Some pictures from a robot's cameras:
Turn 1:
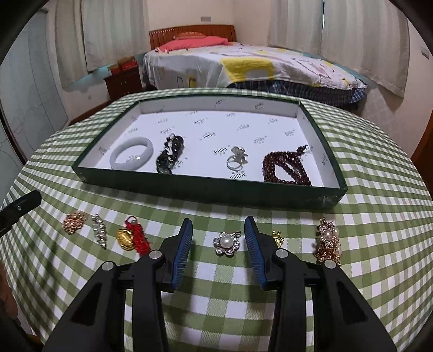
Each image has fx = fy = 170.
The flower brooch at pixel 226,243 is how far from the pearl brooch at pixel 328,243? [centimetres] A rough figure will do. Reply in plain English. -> The straight-line distance between the pearl brooch at pixel 328,243 and the flower brooch at pixel 226,243 is 9 centimetres.
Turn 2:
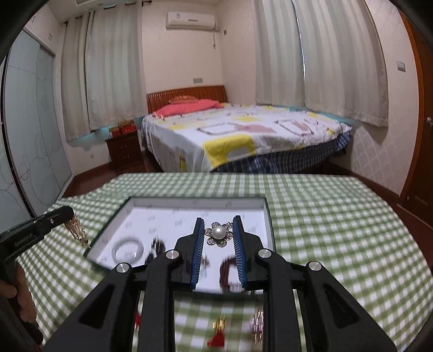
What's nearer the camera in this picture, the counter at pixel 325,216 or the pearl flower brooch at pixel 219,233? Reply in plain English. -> Of the counter at pixel 325,216 and the pearl flower brooch at pixel 219,233, the camera is closer to the pearl flower brooch.
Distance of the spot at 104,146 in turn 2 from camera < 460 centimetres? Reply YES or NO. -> YES.
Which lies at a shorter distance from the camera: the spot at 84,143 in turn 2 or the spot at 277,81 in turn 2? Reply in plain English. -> Of the spot at 84,143 in turn 2 and the spot at 277,81 in turn 2, the shallower in depth is the spot at 277,81 in turn 2.
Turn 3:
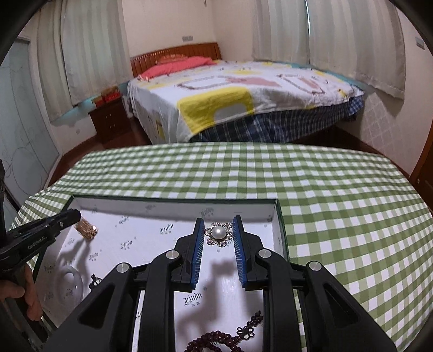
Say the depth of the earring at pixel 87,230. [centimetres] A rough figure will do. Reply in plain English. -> The earring at pixel 87,230 lies at roughly 18 centimetres from the camera.
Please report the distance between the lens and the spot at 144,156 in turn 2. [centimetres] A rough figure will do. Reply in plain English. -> Along the camera's viewing axis, the spot at 144,156 in turn 2 is 233 centimetres out.
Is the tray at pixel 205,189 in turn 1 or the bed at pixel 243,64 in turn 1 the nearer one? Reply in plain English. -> Of the tray at pixel 205,189 in turn 1 and the bed at pixel 243,64 in turn 1, the camera is closer to the tray.
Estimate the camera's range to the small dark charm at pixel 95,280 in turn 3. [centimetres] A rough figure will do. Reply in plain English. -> The camera is separated from the small dark charm at pixel 95,280 in turn 3 by 13 centimetres.
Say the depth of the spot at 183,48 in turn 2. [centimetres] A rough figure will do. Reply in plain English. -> The camera sees the spot at 183,48 in turn 2 at a depth of 206 centimetres.
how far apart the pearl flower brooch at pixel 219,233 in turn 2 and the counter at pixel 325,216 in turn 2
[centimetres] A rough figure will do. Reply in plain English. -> The vector from the pearl flower brooch at pixel 219,233 in turn 2 to the counter at pixel 325,216 in turn 2 has a length of 30 centimetres.
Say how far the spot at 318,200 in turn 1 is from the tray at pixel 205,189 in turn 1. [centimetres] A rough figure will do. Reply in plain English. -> The straight-line distance between the spot at 318,200 in turn 1 and the tray at pixel 205,189 in turn 1 is 11 centimetres.
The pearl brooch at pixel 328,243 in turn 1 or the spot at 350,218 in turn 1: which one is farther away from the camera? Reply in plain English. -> Of the pearl brooch at pixel 328,243 in turn 1 and the spot at 350,218 in turn 1, the more remote from the camera is the spot at 350,218 in turn 1.
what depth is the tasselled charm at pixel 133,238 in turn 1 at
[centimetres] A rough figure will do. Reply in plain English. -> Relative to the camera, the tasselled charm at pixel 133,238 in turn 1 sits at a depth of 13 centimetres.
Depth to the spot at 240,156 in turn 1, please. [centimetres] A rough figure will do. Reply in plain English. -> By my estimate, the spot at 240,156 in turn 1 is 20 centimetres from the camera.
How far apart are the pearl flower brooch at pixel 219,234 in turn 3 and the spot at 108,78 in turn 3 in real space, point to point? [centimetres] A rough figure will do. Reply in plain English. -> The pearl flower brooch at pixel 219,234 in turn 3 and the spot at 108,78 in turn 3 are 240 centimetres apart.
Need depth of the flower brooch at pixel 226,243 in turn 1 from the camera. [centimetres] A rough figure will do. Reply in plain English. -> The range from the camera to the flower brooch at pixel 226,243 in turn 1 is 13 centimetres.
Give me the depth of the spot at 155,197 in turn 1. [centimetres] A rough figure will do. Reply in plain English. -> By my estimate, the spot at 155,197 in turn 1 is 17 centimetres from the camera.
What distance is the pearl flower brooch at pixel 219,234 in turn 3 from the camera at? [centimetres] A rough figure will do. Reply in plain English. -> The estimated depth of the pearl flower brooch at pixel 219,234 in turn 3 from the camera is 12 centimetres.
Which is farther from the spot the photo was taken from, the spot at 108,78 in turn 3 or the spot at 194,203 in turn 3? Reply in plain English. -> Between the spot at 108,78 in turn 3 and the spot at 194,203 in turn 3, the object deeper in the scene is the spot at 108,78 in turn 3.
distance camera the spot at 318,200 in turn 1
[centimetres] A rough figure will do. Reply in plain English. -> The depth of the spot at 318,200 in turn 1 is 14 centimetres.
